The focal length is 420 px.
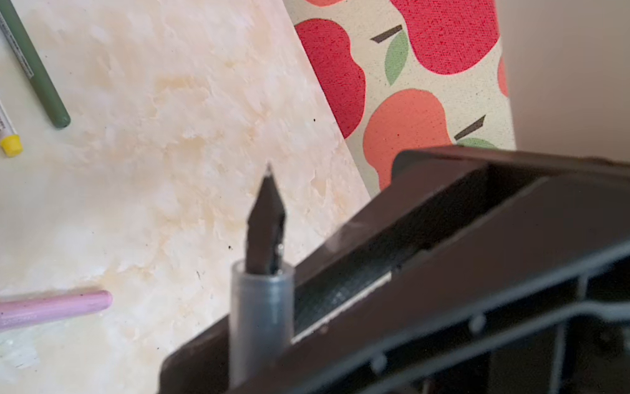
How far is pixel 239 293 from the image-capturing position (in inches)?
2.52

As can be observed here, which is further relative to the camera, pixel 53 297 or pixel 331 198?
pixel 331 198

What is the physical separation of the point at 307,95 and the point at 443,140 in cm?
21.6

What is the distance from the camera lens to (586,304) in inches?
2.65

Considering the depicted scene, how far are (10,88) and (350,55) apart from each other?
521 millimetres

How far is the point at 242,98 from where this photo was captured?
0.438m

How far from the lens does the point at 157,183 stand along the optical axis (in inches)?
11.59

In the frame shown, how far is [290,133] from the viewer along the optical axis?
0.500m

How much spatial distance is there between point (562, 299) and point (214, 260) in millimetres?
276

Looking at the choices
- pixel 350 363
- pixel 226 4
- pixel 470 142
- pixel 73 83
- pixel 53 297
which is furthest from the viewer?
pixel 470 142

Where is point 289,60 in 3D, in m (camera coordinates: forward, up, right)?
(0.569, 0.165, -0.039)

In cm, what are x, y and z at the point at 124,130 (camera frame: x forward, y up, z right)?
(28.7, 4.4, -13.8)

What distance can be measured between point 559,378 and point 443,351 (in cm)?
2.7

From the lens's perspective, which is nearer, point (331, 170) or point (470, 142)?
point (331, 170)

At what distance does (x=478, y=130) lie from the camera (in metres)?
0.637

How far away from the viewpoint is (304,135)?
20.84 inches

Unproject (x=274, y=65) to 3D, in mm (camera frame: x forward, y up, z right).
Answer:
(529, 149, -54)

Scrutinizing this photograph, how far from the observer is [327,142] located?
0.582m

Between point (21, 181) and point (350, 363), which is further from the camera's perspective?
point (21, 181)

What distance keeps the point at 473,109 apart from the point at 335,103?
200 millimetres

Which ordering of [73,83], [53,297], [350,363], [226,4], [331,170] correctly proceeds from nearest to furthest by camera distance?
[350,363] < [53,297] < [73,83] < [226,4] < [331,170]

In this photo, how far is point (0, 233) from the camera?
19.1 cm

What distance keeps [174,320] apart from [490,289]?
0.240 meters
